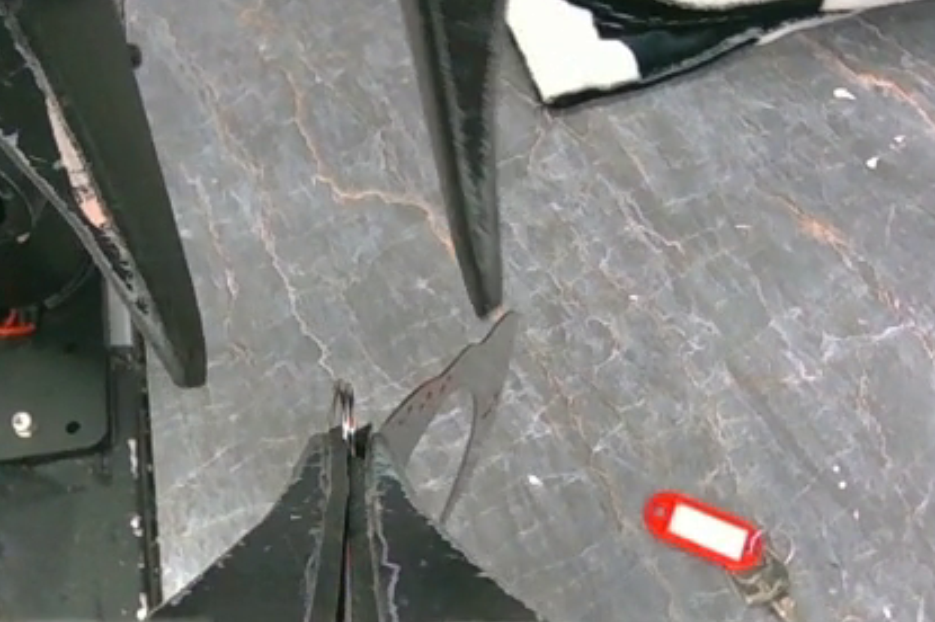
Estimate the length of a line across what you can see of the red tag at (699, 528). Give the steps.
True size: about 4.8 cm
Opposite edges: (648, 507), (762, 555)
Apparent size = sqrt((762 - 648)^2 + (555 - 507)^2) = 124 px
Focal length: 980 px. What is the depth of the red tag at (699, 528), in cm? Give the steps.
Distance = focal length * true size / apparent size = 980 * 4.8 / 124 = 37.9 cm
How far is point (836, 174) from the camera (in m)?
0.494
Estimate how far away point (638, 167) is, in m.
0.496
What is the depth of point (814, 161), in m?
0.498
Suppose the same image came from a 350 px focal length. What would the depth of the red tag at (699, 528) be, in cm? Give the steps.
Distance = focal length * true size / apparent size = 350 * 4.8 / 124 = 13.5 cm
